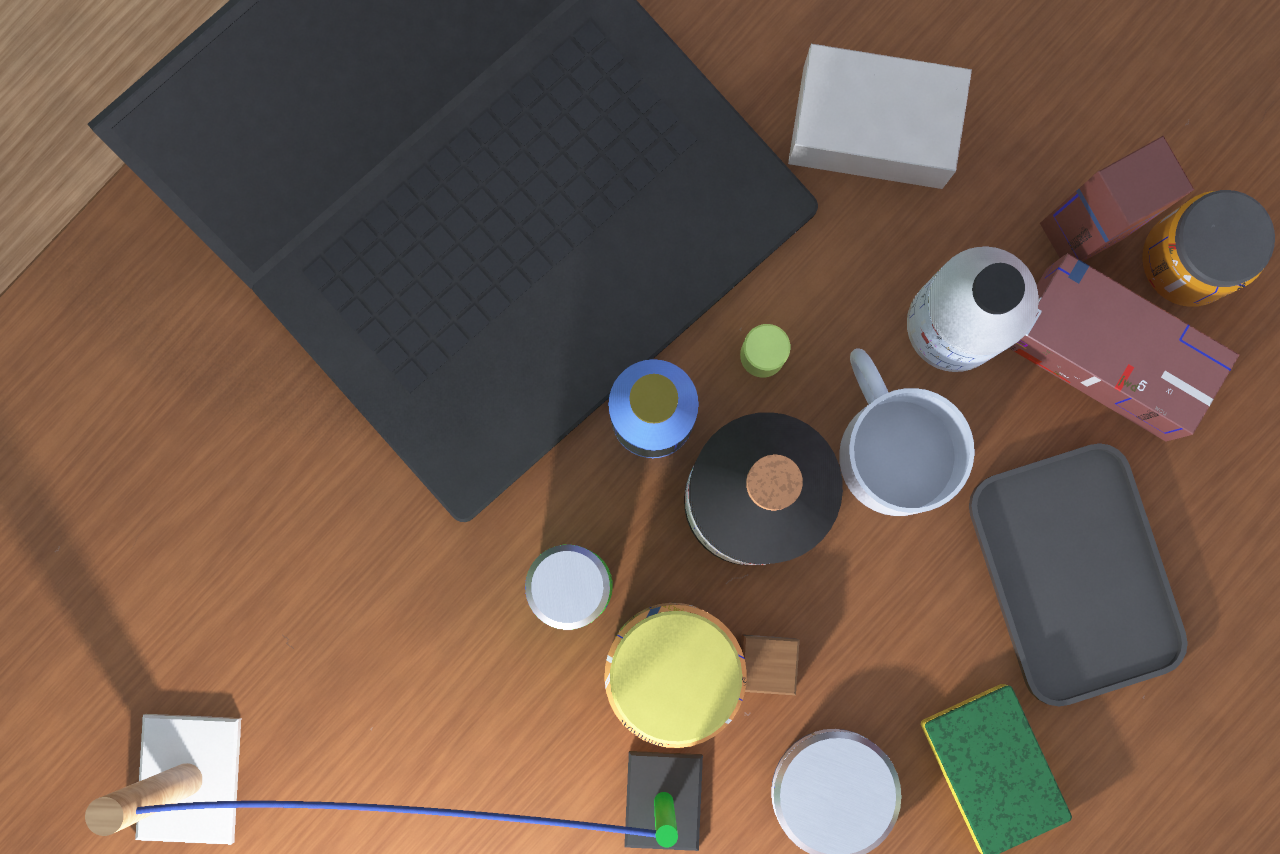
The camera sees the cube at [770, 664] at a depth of 1.47m.
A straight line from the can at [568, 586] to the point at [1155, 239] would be 0.46m long.
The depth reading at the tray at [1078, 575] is 1.51m.
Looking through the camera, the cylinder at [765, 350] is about 1.47m away.
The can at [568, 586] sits 1.38m from the camera.
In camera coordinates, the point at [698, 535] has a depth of 1.43m.
